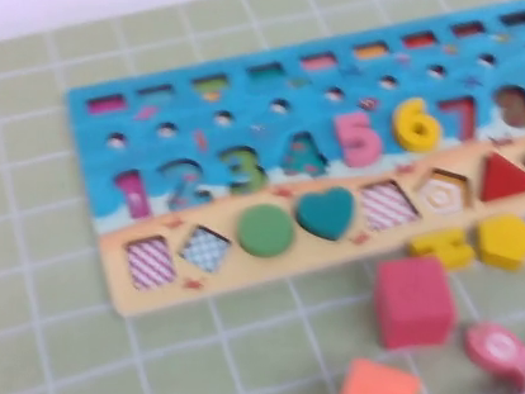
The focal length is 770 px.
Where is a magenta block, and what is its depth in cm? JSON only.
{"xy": [415, 305], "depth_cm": 42.0}
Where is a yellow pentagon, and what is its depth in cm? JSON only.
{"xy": [507, 241], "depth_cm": 47.2}
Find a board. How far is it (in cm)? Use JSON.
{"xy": [203, 158], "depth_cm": 50.8}
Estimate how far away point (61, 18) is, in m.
0.579
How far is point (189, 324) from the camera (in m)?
0.446
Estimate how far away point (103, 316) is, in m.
0.448
